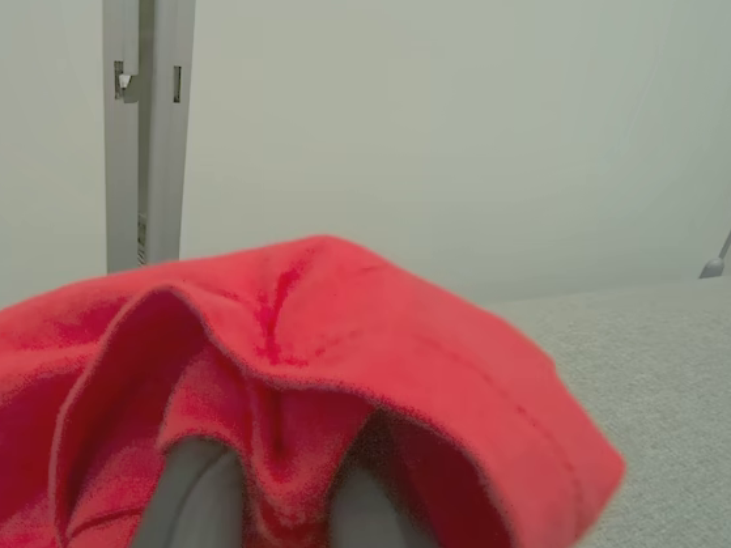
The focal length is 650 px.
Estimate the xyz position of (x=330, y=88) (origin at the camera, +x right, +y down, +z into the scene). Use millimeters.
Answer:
(-38, -199, 693)

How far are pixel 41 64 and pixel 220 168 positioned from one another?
0.204 meters

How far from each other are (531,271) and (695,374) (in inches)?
18.87

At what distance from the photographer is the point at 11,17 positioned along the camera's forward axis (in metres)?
0.513

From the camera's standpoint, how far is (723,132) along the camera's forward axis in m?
1.044

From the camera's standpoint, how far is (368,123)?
2.413ft

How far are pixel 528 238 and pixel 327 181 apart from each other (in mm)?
343

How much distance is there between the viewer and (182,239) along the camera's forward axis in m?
0.685

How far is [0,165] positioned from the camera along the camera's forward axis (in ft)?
1.831

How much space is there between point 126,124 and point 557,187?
0.590m

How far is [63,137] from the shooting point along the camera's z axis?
1.895 feet

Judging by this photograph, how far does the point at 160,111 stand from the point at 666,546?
536 millimetres

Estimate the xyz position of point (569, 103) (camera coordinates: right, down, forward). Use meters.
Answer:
(0.257, -0.216, 0.867)

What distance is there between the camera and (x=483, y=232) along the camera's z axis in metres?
0.899

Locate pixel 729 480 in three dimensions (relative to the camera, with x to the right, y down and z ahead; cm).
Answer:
(20.2, 11.7, 39.1)

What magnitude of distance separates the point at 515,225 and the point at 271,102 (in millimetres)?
411

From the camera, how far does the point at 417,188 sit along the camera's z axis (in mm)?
811

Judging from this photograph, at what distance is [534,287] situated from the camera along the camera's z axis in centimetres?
99.8
